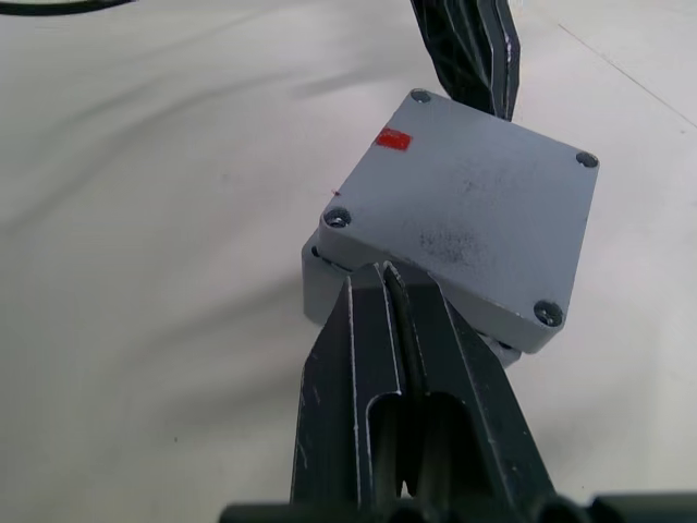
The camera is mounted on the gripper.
Pick the nearer of the grey lid near column 468, row 208 and the surface at column 232, row 81.
Answer:
grey lid near column 468, row 208
what depth is the grey box near column 325, row 279 at
Use m. A rough figure will do.
Answer:
0.12
How far apart, point to point, are the surface at column 232, row 81 and the grey lid near column 468, row 208? Use m. A rough figure will do.
Answer:
0.18
Is the surface at column 423, row 207 more distant from the camera than 0.3 m? (yes/no)
Answer:
no
